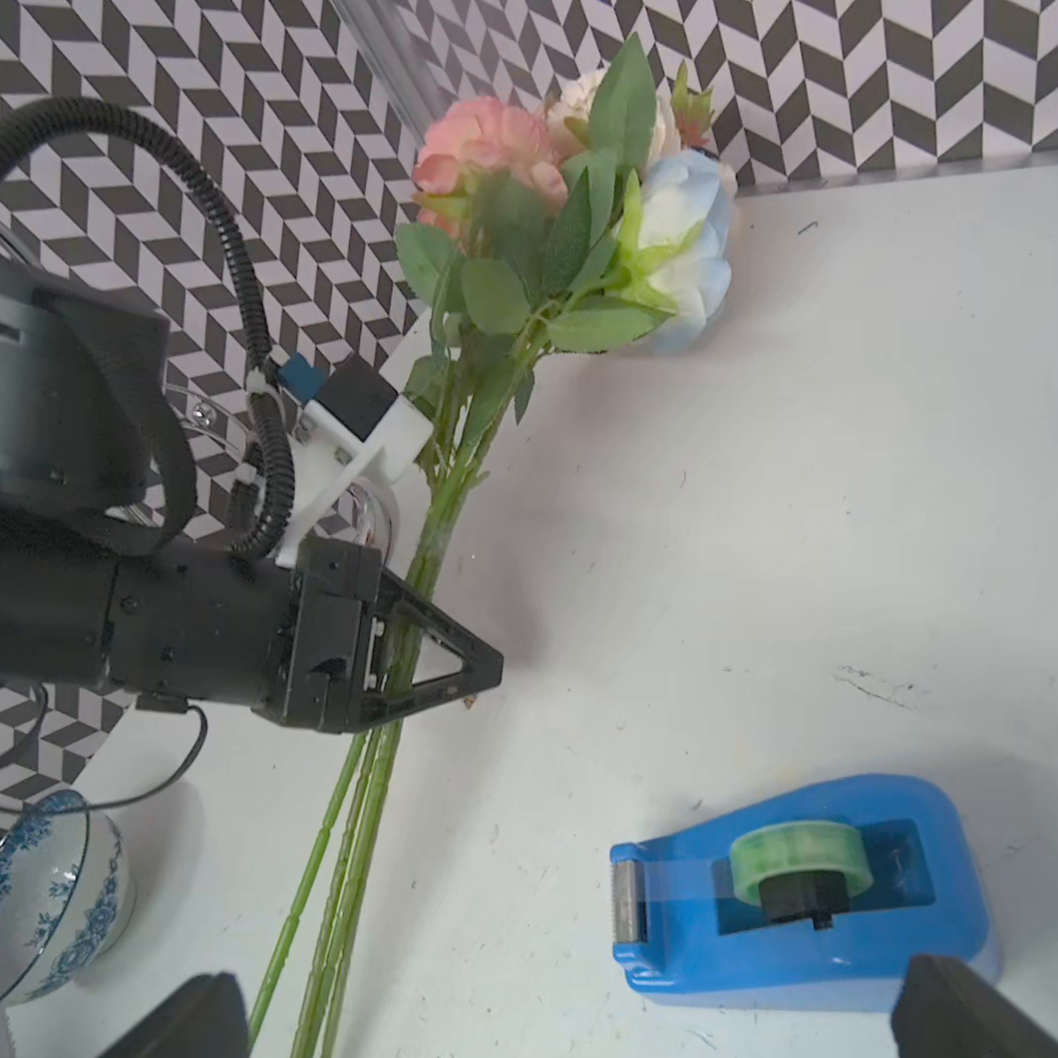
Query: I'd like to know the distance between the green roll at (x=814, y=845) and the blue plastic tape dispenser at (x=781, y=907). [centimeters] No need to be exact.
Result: 2 centimeters.
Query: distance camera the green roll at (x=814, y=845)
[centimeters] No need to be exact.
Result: 20 centimeters.
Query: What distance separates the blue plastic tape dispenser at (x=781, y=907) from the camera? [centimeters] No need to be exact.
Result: 20 centimeters.
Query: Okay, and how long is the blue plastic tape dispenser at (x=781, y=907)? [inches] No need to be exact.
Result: 4 inches.
